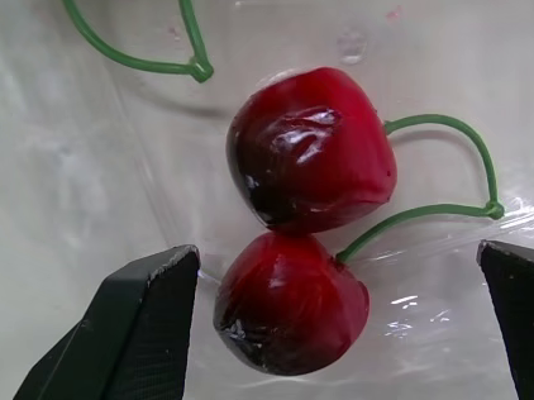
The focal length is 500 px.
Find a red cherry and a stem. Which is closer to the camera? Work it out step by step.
Red cherry: at (291, 309), depth ≈ 8.6 cm
Stem: at (491, 210), depth ≈ 11.3 cm
Comparison: 8.6 < 11.3
Closer: red cherry
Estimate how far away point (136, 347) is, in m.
0.068
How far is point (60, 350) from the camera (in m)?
0.065
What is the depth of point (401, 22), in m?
0.106
